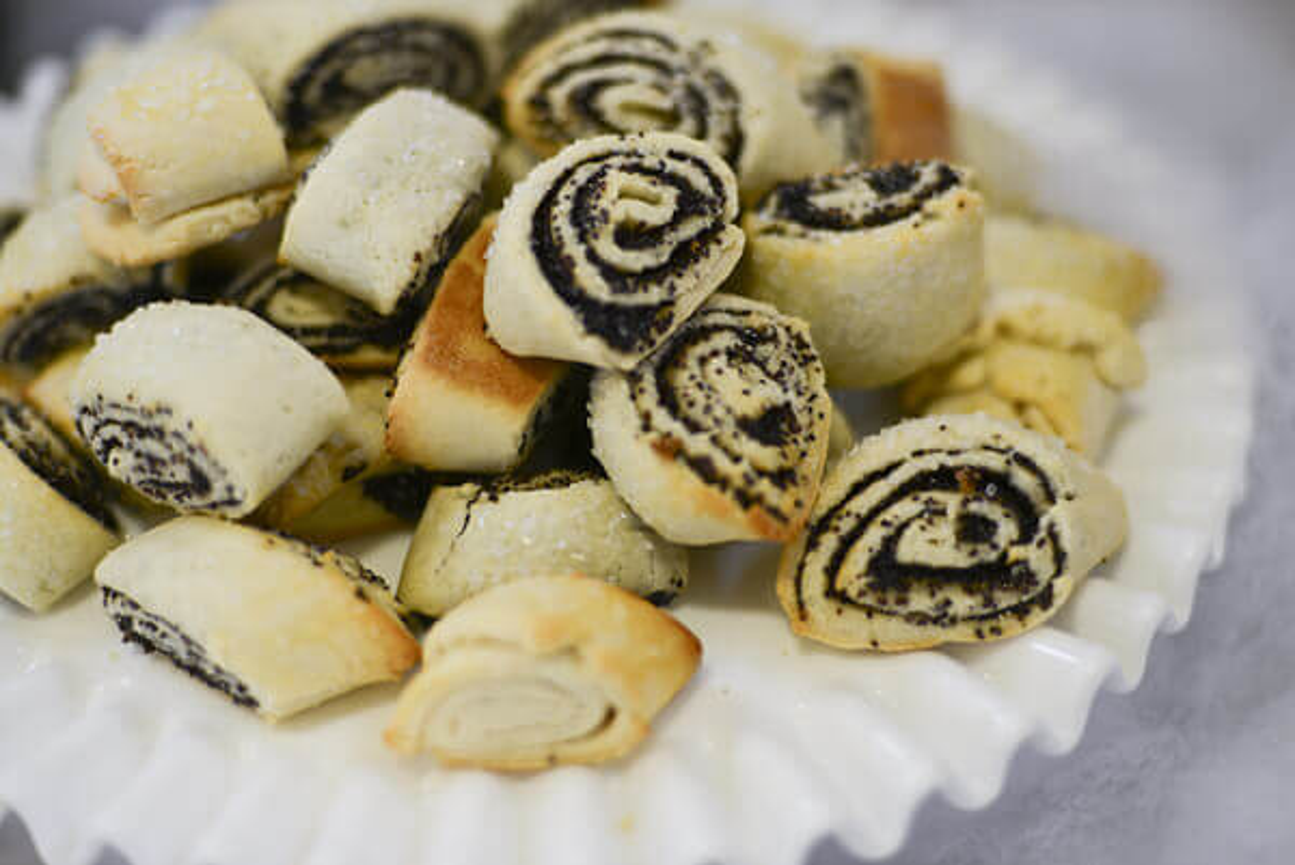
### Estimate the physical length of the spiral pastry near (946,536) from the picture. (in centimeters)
Probably 4.6 cm.

